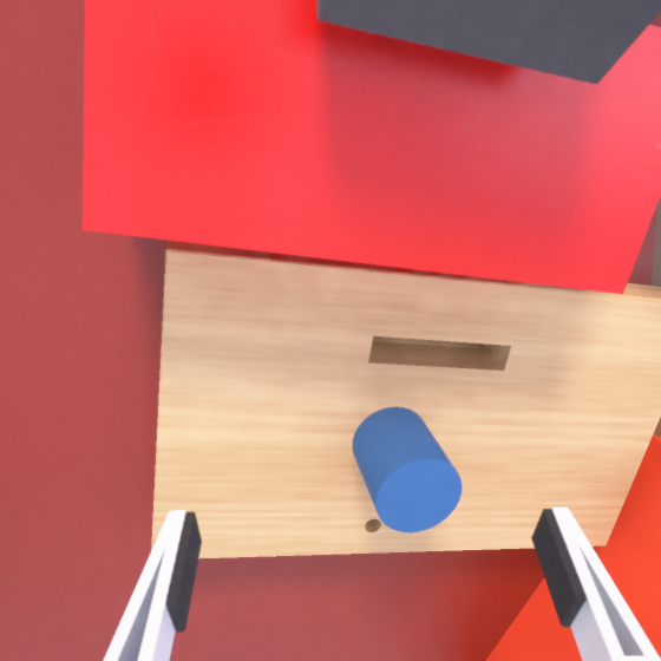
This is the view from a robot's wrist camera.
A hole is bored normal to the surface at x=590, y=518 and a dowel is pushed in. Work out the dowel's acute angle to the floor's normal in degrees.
0
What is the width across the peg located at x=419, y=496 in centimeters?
2.6
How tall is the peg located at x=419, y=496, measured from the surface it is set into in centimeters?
2.8
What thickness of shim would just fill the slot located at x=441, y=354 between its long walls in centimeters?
0.9
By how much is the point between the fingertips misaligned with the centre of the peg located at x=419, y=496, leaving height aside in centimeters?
3.1
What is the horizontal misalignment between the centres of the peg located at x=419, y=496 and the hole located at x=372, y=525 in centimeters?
3.5
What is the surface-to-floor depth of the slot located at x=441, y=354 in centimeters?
1.8
